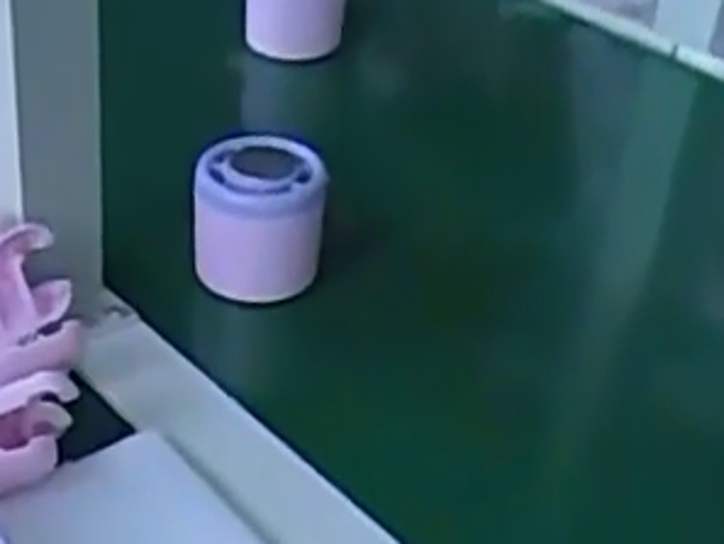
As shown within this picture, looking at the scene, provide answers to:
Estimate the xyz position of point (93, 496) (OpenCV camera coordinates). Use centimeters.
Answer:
(-9.5, 7.9, 48.2)

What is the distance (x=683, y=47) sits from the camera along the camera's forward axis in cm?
83.9

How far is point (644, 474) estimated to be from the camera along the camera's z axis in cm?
101.8

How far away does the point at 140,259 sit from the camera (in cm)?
63.6

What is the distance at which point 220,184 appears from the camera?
596 millimetres

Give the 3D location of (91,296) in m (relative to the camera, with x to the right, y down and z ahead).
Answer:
(-0.118, 0.010, 0.597)

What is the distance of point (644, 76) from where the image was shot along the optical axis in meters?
0.906

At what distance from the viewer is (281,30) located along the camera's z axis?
867 mm

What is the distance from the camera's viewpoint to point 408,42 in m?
1.177

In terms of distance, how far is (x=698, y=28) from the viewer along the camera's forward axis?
836 mm

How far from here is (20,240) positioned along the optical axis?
546 millimetres

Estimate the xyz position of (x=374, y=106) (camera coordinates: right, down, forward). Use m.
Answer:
(0.007, -0.143, 1.249)
